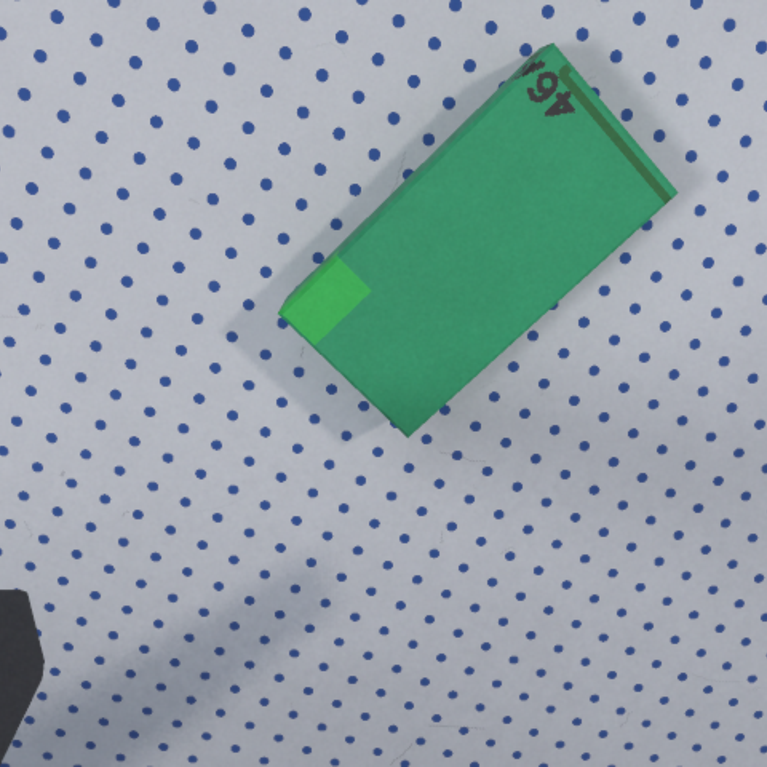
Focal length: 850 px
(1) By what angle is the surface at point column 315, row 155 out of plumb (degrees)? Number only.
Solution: 90
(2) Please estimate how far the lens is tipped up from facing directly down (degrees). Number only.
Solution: 18
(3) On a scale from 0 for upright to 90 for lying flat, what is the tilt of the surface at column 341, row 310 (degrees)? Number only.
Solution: 90
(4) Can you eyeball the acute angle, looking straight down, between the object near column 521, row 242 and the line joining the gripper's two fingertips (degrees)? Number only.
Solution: 43
